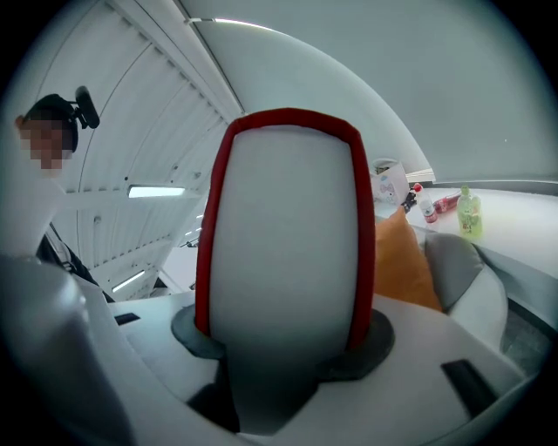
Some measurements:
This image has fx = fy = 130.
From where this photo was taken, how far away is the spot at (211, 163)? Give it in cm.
Maybe 301.2 centimeters.
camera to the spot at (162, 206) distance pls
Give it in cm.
It's about 253.6 centimeters away.
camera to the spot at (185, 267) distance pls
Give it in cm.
The camera is 480.5 centimeters from the spot at (185, 267).
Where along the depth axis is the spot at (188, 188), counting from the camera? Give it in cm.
Maybe 296.6 centimeters.
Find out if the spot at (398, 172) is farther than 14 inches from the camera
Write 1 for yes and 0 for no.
1
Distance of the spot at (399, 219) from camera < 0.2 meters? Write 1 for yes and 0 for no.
0
